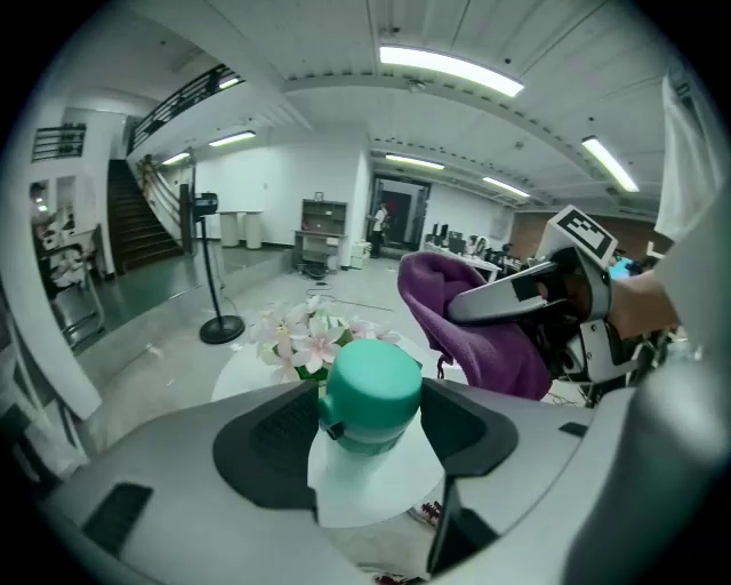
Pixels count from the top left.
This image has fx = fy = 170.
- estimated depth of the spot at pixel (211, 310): 145 cm
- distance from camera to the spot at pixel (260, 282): 229 cm
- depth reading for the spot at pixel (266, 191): 292 cm
